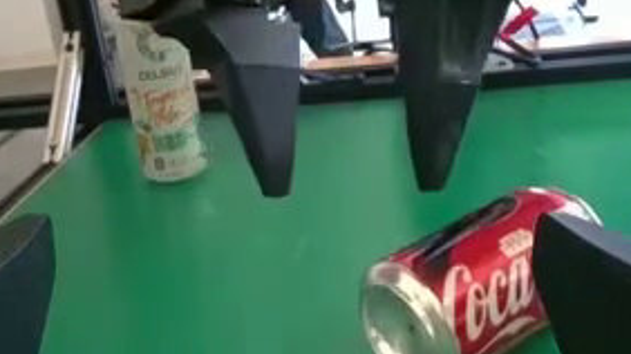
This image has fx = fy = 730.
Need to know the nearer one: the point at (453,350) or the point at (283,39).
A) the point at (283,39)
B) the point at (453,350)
A
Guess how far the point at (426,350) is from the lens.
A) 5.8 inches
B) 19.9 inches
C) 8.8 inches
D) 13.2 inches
D
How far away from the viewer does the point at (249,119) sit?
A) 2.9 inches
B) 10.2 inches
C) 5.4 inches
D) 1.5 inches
B
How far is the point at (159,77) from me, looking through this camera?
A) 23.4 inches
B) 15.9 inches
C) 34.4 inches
A
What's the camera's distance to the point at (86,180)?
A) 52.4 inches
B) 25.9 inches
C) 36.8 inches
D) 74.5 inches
B
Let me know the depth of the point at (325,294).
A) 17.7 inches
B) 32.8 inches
A
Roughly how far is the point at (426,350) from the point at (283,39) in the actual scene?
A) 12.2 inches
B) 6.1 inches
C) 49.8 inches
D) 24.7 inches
B
